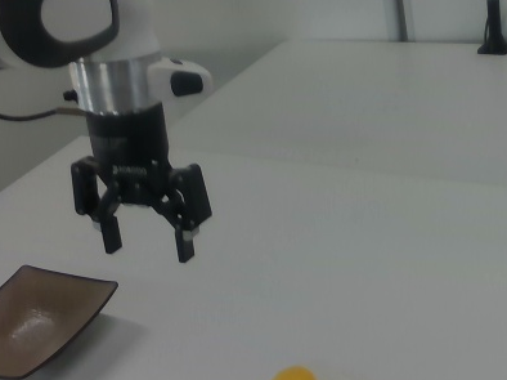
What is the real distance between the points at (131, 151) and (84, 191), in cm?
10.1
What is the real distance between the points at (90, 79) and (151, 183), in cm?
12.1
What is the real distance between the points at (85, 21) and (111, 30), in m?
0.030
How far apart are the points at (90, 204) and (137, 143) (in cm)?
12.4
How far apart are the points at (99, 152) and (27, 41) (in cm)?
15.9
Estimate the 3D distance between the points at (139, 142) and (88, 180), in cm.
9.8
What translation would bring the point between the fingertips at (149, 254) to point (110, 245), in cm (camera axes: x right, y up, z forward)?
-4.4, 1.0, 0.4
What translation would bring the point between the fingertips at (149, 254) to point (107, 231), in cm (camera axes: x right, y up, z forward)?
-4.5, 2.5, -0.3
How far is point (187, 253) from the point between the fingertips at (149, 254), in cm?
5.4
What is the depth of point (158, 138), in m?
0.775
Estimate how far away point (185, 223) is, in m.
0.799
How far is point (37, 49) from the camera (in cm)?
63.6
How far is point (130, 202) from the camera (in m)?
0.810
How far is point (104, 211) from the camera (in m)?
0.826
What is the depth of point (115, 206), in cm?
84.4
